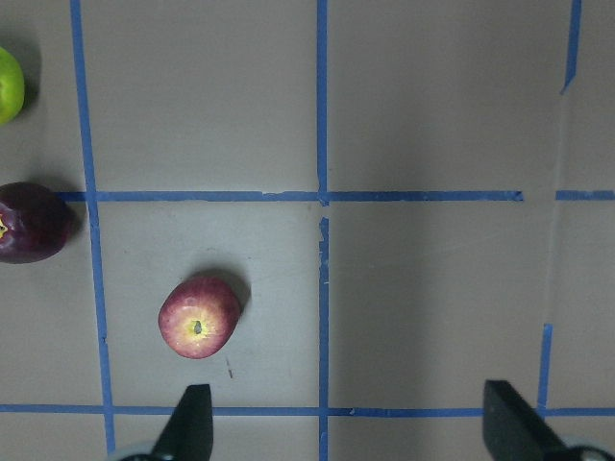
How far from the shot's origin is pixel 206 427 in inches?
5.45

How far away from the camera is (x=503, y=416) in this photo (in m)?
0.13

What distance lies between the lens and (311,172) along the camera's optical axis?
0.46 metres

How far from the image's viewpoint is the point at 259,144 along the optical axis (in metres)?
0.45

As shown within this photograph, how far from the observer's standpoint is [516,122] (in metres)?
0.45

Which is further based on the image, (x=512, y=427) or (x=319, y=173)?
(x=319, y=173)

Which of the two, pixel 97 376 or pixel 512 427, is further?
pixel 97 376

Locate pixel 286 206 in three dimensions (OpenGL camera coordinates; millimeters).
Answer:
(-24, 27, -463)

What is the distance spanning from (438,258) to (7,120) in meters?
0.44

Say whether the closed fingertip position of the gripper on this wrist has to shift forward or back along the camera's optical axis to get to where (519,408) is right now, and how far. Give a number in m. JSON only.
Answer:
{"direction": "back", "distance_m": 0.037}

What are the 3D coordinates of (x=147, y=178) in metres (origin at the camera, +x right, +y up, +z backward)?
(-0.168, 0.056, -0.460)

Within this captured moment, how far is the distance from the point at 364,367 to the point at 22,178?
414 mm

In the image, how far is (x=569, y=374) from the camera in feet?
1.60

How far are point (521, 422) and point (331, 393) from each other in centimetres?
39.9

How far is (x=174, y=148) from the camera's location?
455 millimetres

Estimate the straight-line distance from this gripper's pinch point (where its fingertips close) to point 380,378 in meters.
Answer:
0.35

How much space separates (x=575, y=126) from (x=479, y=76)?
11.0cm

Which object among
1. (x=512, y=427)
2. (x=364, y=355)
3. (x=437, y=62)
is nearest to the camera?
(x=512, y=427)

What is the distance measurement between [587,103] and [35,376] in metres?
0.65

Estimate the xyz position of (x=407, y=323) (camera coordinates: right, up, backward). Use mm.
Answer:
(106, -98, -481)

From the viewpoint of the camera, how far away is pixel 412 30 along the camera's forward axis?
436 millimetres

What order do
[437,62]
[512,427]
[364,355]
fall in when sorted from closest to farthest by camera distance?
[512,427], [437,62], [364,355]

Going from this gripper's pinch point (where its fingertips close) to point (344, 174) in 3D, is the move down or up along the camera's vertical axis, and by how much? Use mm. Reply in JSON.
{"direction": "up", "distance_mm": 117}

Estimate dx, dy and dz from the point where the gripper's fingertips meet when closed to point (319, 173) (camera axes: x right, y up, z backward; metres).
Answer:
(-0.003, 0.118, -0.297)

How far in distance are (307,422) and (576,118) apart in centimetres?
42.8

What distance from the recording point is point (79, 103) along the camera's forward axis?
1.473 feet

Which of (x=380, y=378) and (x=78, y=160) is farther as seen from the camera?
(x=380, y=378)
